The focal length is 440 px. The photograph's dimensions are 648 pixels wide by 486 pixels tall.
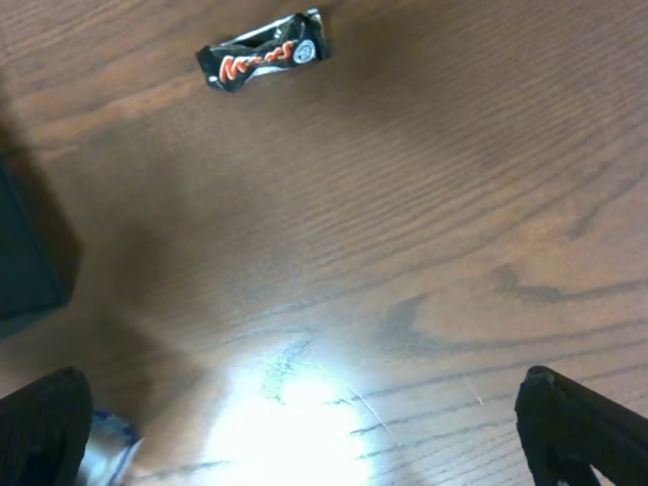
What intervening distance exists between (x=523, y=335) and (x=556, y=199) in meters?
0.09

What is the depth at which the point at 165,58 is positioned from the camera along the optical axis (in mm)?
297

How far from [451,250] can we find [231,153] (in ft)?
0.52

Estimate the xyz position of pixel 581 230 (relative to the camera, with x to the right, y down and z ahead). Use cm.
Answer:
(16.0, -0.8, 28.0)

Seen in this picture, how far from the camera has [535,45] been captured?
0.921ft

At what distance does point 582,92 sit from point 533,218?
8.4cm

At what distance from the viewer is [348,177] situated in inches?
11.40

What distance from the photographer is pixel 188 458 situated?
0.30m

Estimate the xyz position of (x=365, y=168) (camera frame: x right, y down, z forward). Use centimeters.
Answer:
(2.7, -4.9, 28.9)

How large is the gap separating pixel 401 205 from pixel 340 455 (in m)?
0.17

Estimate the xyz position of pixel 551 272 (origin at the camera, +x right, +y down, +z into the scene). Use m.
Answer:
(0.143, 0.018, 0.282)

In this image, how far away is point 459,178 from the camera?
28.5cm

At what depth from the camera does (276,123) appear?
29.2 centimetres

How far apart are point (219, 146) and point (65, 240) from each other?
0.13 metres

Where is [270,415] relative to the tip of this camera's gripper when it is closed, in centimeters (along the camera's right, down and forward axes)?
(-3.1, 8.2, 20.0)

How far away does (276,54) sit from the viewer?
0.27m

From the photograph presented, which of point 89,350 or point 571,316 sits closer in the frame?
point 571,316

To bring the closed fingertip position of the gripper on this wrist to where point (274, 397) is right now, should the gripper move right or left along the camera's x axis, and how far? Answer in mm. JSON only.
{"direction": "left", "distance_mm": 28}

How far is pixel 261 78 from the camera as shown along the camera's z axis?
0.29 metres

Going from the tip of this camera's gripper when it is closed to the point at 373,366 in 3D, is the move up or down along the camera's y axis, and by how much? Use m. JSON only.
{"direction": "down", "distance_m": 0.047}

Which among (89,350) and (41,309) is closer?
(41,309)

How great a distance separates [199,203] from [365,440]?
0.637ft

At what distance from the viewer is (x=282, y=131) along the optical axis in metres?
0.29

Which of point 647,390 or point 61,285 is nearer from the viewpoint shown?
point 647,390

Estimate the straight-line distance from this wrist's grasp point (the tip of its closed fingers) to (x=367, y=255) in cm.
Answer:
19.9
